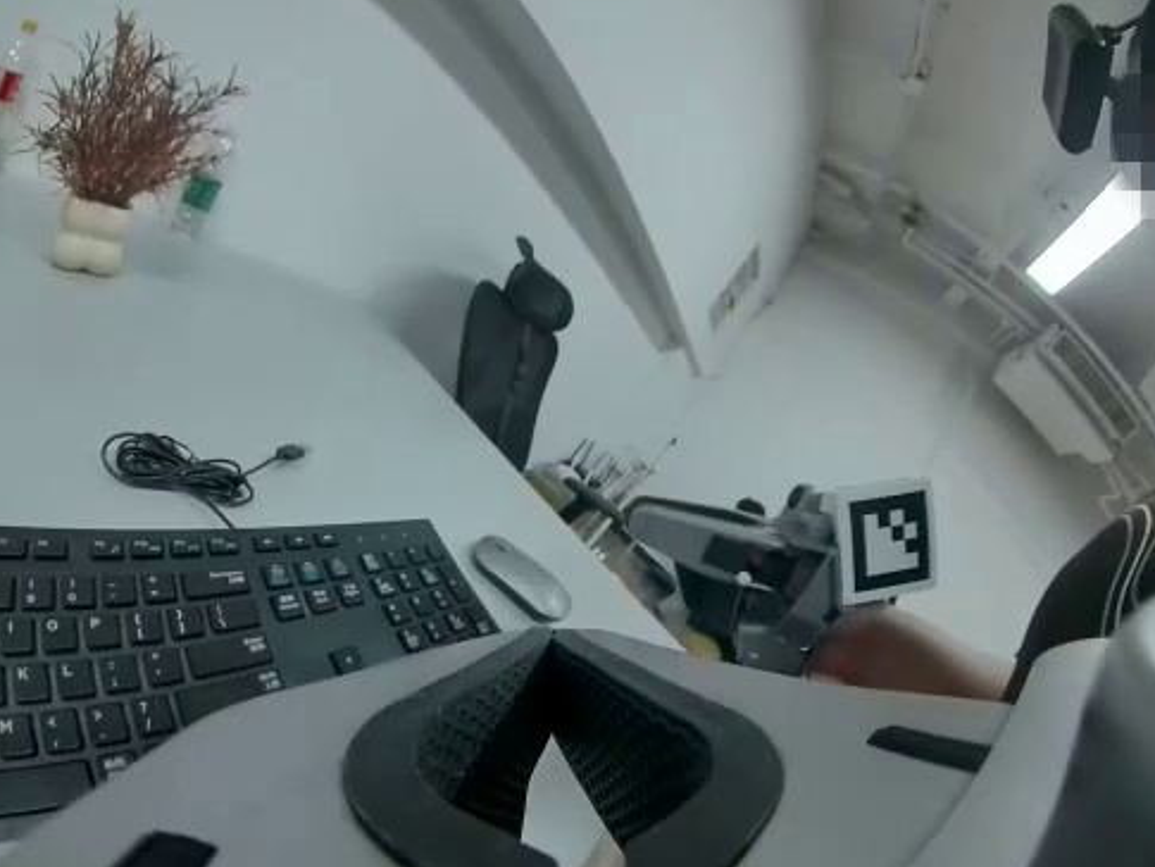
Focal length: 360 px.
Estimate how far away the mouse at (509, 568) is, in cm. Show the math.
Physical span ≈ 10.8 cm
Edge pixels: (477, 541), (567, 616)
Apparent span = √((567 - 477)² + (616 - 541)²) = 117 px
Distance from the camera = focal length · physical span / apparent span = 360 · 10.8 / 117 = 33.2 cm
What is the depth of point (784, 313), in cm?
245.2
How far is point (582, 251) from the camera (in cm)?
122.1
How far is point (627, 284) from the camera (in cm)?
152.6
